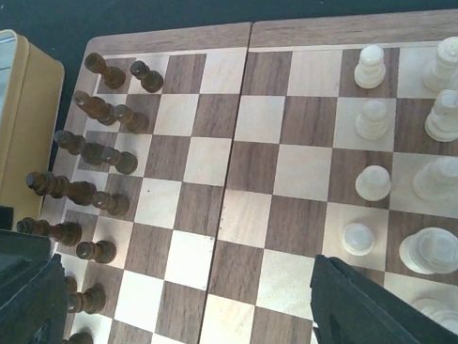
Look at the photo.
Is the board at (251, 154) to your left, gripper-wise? no
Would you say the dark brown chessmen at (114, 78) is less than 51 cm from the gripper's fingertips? yes
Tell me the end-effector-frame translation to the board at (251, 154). 3.9 cm to the right, then 2.8 cm down, then 12.8 cm forward
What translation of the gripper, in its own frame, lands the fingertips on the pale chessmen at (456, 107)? 11.4 cm to the right, then 2.1 cm up, then 7.7 cm forward
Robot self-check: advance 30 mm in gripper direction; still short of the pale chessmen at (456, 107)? yes
